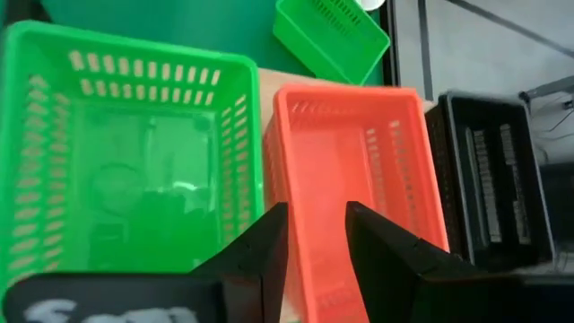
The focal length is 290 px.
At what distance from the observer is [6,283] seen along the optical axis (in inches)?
4.67

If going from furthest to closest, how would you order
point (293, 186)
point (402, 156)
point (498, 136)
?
1. point (498, 136)
2. point (402, 156)
3. point (293, 186)

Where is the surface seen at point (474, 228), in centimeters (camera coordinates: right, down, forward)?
(19.3, 6.7, 29.8)

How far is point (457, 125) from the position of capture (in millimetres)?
293

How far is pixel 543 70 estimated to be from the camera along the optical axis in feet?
7.97

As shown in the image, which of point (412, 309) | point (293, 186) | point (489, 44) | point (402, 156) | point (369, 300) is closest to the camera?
point (412, 309)

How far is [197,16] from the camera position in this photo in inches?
14.56

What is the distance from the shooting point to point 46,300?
0.04 metres

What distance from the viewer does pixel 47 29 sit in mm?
127

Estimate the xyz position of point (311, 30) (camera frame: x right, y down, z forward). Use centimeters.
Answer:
(3.5, -20.3, 44.0)

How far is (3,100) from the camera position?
0.389 ft

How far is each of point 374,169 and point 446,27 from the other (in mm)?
2193

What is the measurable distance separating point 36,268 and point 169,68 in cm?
12.1

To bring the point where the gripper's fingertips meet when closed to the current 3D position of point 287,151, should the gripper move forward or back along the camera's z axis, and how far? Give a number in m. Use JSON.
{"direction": "forward", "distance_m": 0.061}

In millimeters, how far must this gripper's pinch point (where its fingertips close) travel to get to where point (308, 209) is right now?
119

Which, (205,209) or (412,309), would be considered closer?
(412,309)

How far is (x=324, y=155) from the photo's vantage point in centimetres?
24.1

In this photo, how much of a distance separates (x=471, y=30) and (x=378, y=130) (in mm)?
2415

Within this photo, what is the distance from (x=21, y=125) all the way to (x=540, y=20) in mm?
3592

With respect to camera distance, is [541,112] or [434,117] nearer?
[434,117]

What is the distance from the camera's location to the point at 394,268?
68mm

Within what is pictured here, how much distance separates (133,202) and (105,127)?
5.0cm

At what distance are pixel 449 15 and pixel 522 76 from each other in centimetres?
84.1

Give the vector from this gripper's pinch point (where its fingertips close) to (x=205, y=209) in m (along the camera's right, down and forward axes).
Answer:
(-0.067, 0.013, 0.089)

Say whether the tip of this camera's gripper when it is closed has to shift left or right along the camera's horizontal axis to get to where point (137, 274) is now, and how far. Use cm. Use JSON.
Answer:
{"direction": "left", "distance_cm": 2.9}

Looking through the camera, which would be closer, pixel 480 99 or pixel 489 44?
pixel 480 99

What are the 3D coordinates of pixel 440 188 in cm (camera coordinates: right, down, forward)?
(12.2, 2.0, 23.1)
